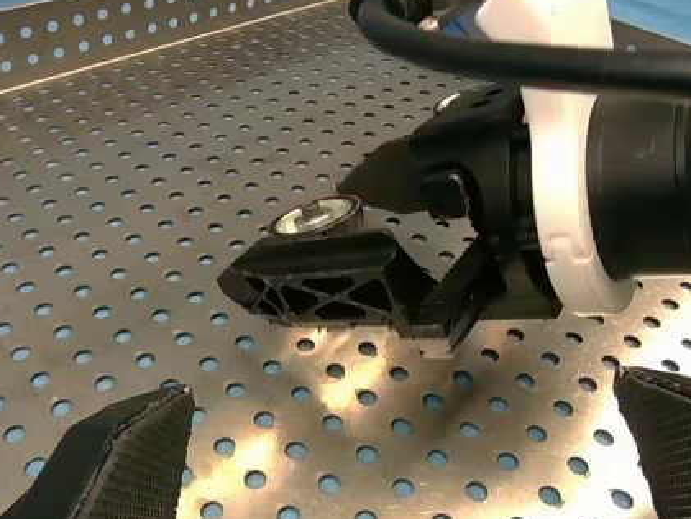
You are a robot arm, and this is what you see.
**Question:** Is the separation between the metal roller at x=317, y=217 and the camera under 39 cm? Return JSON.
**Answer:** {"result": true}

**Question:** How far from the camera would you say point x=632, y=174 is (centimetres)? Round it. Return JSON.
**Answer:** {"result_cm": 14}

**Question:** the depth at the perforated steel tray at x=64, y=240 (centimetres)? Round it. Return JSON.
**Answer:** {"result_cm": 29}

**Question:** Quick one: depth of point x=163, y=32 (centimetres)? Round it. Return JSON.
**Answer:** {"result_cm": 42}

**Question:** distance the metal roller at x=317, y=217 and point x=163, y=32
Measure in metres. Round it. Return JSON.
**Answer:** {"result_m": 0.25}

